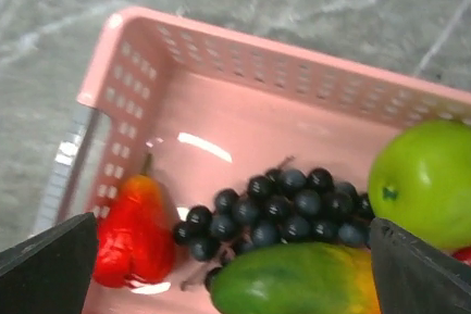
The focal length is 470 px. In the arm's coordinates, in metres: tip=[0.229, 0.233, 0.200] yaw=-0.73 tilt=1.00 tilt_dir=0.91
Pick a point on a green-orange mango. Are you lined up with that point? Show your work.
Green-orange mango: at (290, 289)
Going straight down, the gripper lands at: (268, 226)
Error right in the image ≈ 0.014 m
Error up in the image ≈ -0.034 m
Image right, in the arm's axes = (cos(yaw), sin(yaw)) = (cos(-0.73), sin(-0.73)) = (0.745, -0.667)
Image up, in the arm's axes = (-sin(yaw), cos(yaw)) = (0.667, 0.745)
Move = error right * image right + error up * image up = 0.014 * (0.745, -0.667) + (-0.034) * (0.667, 0.745) = (-0.012, -0.035) m
New position = tip + move = (0.229, 0.233) + (-0.012, -0.035) = (0.217, 0.198) m
Length of the move = sqrt((-0.012)^2 + (-0.035)^2) = 0.037 m
Lined up (within 0.02 m)? 0.037 >= 0.02, so no
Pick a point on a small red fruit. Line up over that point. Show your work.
Small red fruit: at (132, 228)
Going straight down, the gripper lands at: (268, 226)
Error right in the image ≈ -0.083 m
Error up in the image ≈ -0.002 m
Image right, in the arm's axes = (cos(yaw), sin(yaw)) = (cos(-0.73), sin(-0.73)) = (0.745, -0.667)
Image up, in the arm's axes = (-sin(yaw), cos(yaw)) = (0.667, 0.745)
Move = error right * image right + error up * image up = -0.083 * (0.745, -0.667) + (-0.002) * (0.667, 0.745) = (-0.063, 0.054) m
New position = tip + move = (0.229, 0.233) + (-0.063, 0.054) = (0.166, 0.287) m
Length of the move = sqrt((-0.063)^2 + 0.054^2) = 0.083 m
Lined up before moving (within 0.02 m)? 0.083 >= 0.02, so no
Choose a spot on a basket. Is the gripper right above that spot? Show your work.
Basket: at (214, 51)
Going straight down, the gripper lands at: (268, 226)
Error right in the image ≈ -0.032 m
Error up in the image ≈ 0.109 m
Image right, in the arm's axes = (cos(yaw), sin(yaw)) = (cos(-0.73), sin(-0.73)) = (0.745, -0.667)
Image up, in the arm's axes = (-sin(yaw), cos(yaw)) = (0.667, 0.745)
Move = error right * image right + error up * image up = -0.032 * (0.745, -0.667) + 0.109 * (0.667, 0.745) = (0.049, 0.103) m
New position = tip + move = (0.229, 0.233) + (0.049, 0.103) = (0.278, 0.336) m
Length of the move = sqrt(0.049^2 + 0.103^2) = 0.114 m
Lined up (within 0.02 m)? 0.114 >= 0.02, so no
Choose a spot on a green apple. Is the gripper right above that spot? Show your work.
Green apple: at (439, 184)
Going straight down, the gripper lands at: (268, 226)
Error right in the image ≈ 0.096 m
Error up in the image ≈ 0.023 m
Image right, in the arm's axes = (cos(yaw), sin(yaw)) = (cos(-0.73), sin(-0.73)) = (0.745, -0.667)
Image up, in the arm's axes = (-sin(yaw), cos(yaw)) = (0.667, 0.745)
Move = error right * image right + error up * image up = 0.096 * (0.745, -0.667) + 0.023 * (0.667, 0.745) = (0.087, -0.047) m
New position = tip + move = (0.229, 0.233) + (0.087, -0.047) = (0.316, 0.186) m
Length of the move = sqrt(0.087^2 + (-0.047)^2) = 0.099 m
Lined up (within 0.02 m)? 0.099 >= 0.02, so no
